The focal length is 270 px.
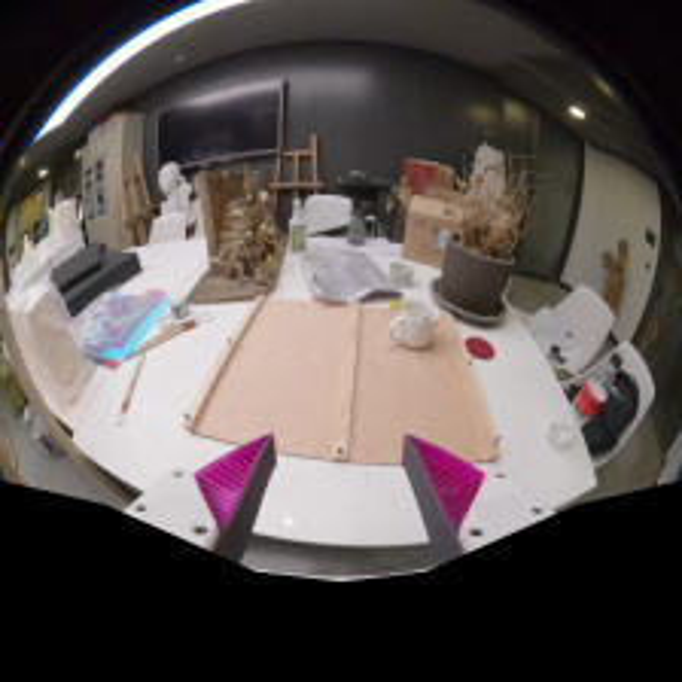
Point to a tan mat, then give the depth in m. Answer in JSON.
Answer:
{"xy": [321, 372], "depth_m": 0.538}

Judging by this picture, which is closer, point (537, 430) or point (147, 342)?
point (537, 430)

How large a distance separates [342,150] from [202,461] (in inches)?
104.92

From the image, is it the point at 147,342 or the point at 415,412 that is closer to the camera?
the point at 415,412

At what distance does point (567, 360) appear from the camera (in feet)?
3.229

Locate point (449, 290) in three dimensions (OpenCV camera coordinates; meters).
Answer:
(0.317, -0.145, 0.740)

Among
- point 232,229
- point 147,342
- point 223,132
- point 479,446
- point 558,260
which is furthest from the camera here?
point 558,260

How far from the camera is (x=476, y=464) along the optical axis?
382 mm

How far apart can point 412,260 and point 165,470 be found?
1.068 m

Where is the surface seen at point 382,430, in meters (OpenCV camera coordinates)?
(0.068, 0.158, 0.439)

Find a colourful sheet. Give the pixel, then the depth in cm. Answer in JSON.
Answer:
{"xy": [135, 324], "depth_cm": 62.0}

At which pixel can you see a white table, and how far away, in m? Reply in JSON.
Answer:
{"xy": [336, 500], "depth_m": 0.340}

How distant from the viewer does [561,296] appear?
9.141 ft

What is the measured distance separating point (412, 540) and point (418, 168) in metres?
2.412

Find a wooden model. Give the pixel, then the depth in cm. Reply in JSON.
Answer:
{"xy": [239, 235], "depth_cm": 74.2}

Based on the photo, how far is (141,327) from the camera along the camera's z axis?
0.610m

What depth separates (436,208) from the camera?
0.914 metres

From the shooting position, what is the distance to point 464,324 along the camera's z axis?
711 millimetres

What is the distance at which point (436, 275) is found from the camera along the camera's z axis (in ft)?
3.152

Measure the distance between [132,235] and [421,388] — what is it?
320.0 cm

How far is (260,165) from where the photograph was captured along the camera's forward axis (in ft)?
7.096

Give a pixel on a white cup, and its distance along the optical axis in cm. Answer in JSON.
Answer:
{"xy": [415, 321], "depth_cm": 54.9}

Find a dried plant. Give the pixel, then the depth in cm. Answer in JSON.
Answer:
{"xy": [491, 214], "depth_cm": 64.6}
